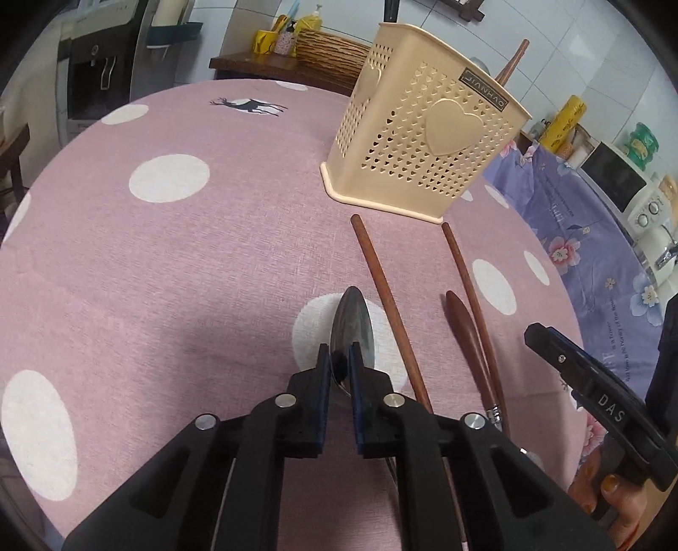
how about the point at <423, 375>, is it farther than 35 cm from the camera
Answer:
nope
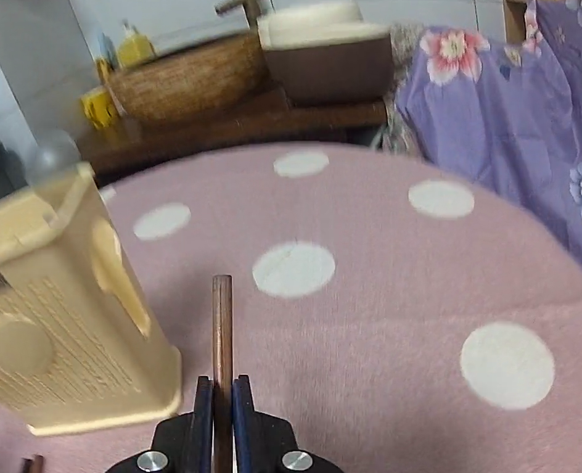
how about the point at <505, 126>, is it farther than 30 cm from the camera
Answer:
yep
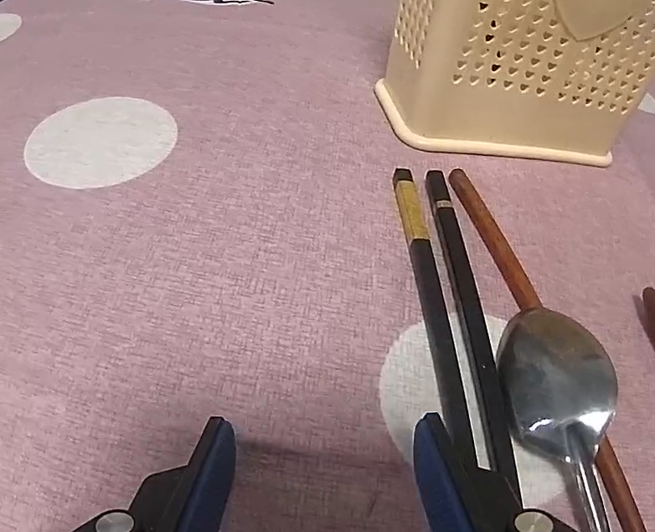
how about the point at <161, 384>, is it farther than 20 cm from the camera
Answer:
nope
